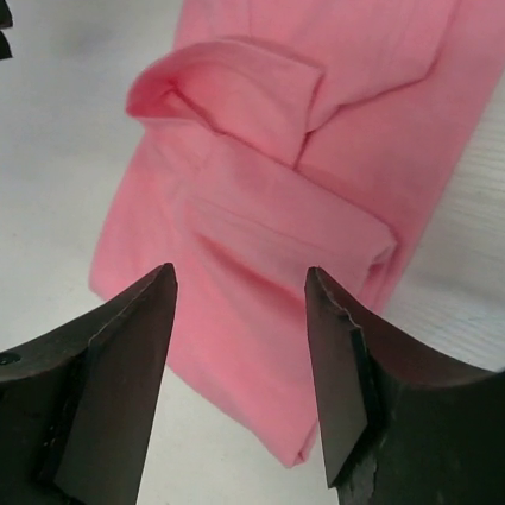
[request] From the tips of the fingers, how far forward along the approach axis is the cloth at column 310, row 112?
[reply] 13.0 cm
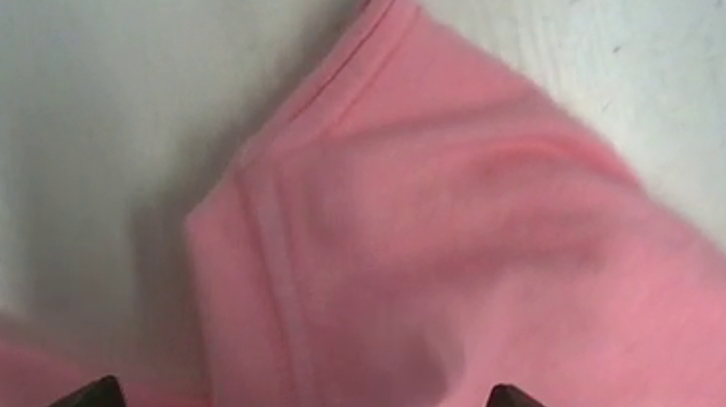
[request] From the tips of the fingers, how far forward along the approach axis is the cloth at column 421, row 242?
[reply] 3.6 cm
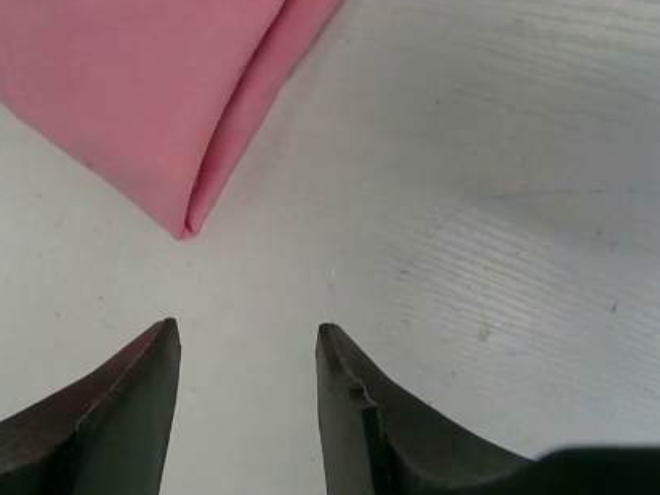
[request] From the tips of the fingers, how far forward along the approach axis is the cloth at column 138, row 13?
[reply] 17.1 cm
